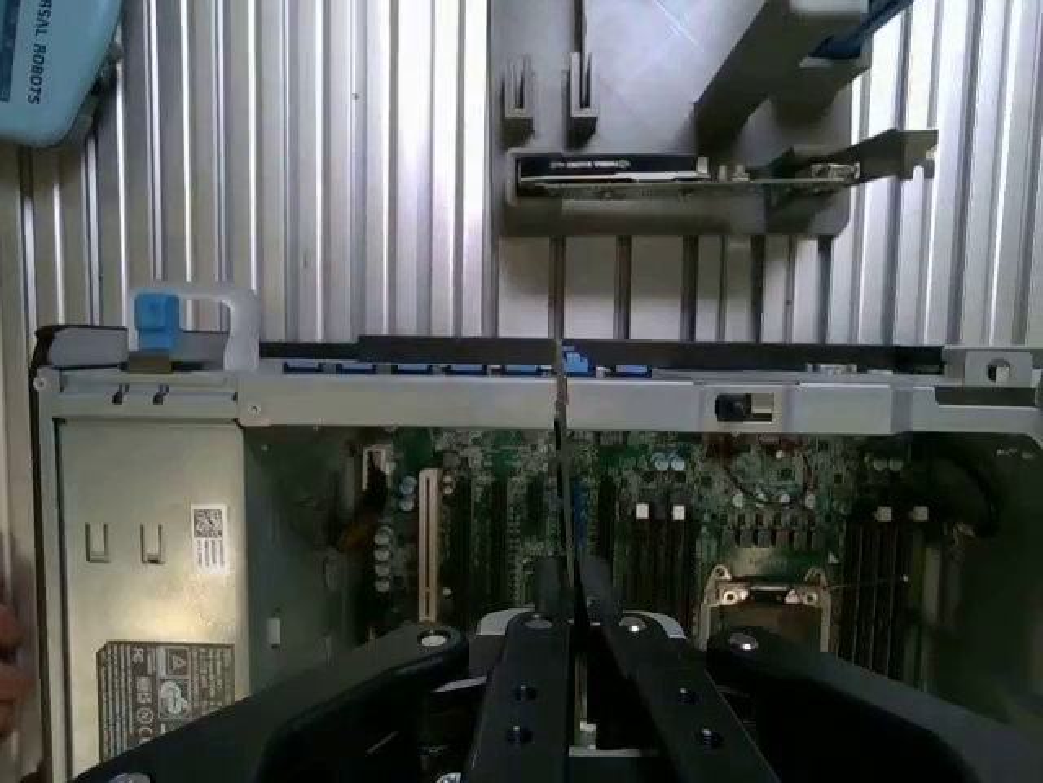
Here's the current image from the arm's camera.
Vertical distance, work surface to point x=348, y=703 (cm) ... 30.3
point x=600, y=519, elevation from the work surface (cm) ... 2.2
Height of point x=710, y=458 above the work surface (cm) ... 1.9
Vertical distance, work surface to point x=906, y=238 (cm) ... 0.0
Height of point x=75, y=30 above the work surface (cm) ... 3.4
